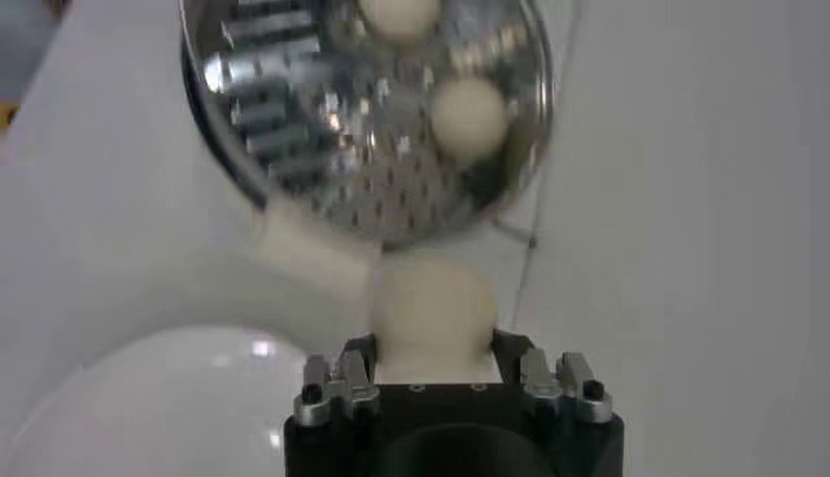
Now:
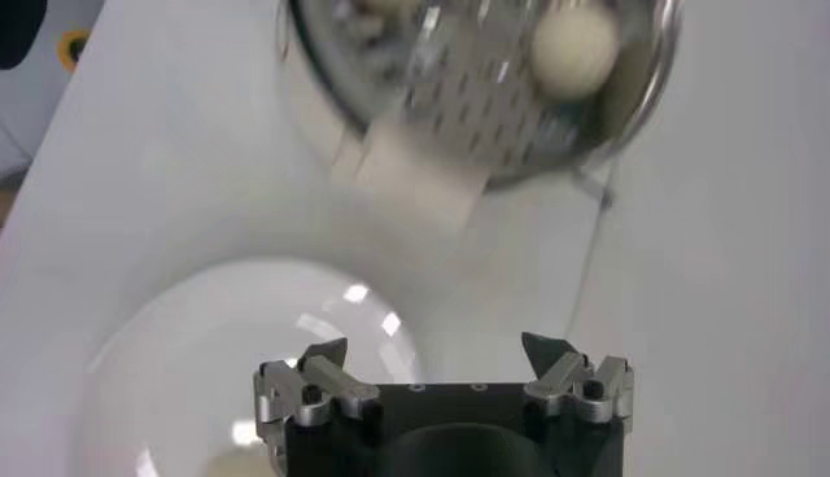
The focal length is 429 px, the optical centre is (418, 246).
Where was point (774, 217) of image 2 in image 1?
[667, 256]
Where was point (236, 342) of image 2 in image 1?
[164, 410]
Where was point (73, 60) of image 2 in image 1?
[8, 124]
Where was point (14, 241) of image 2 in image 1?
out of view
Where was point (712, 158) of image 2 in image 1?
[616, 202]
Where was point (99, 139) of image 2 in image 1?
[15, 220]
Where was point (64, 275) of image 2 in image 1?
out of view
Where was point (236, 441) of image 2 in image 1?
out of view
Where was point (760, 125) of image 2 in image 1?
[652, 172]
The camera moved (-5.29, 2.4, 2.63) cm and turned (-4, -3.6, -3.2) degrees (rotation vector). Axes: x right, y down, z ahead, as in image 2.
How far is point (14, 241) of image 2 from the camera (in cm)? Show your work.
Match in image 1: out of view, so can't triangulate
Estimated depth ~ 34.4 cm
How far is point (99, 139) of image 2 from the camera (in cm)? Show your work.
Match in image 1: (15, 220)
Lens distortion: small
Without the rotation = (15, 220) rotated by (4, 3.6, 3.2) degrees = (63, 171)
Parallax in x = 63 - 99 = -36 px
Pixels from centre = 63 - 418 = -355 px
Depth = (focal length * move right - pixels from centre * move ahead) / parallax = (429 * (-5.29) - (-355) * 2.63) / (-36) = (-2269.41 - (-933.65)) / (-36) = -1335.76 / (-36) = 37.1 cm
